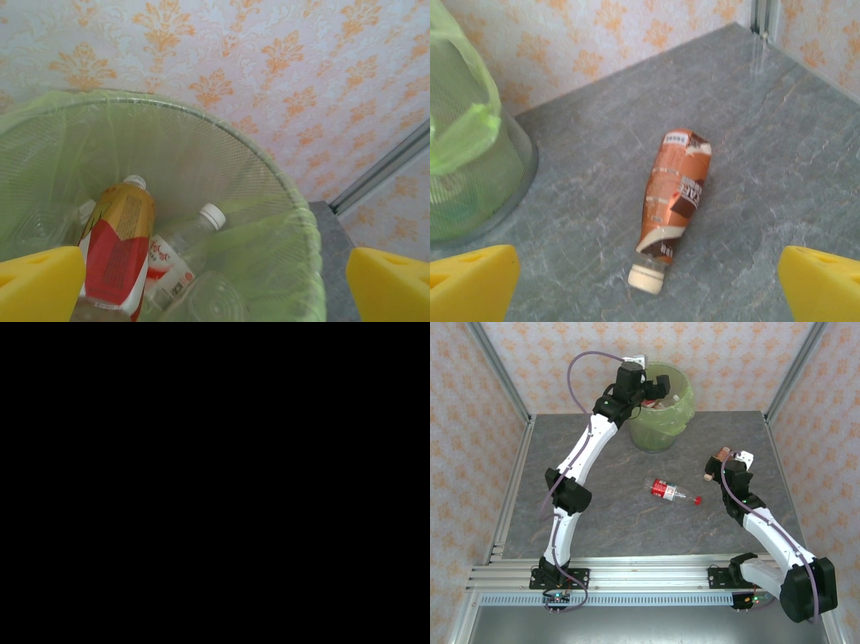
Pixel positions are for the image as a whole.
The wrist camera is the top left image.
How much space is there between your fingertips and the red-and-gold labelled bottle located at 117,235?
About 0.168 metres.

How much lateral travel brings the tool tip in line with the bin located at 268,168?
Right by 0.054 metres.

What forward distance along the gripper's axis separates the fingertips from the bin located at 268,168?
About 0.170 metres.

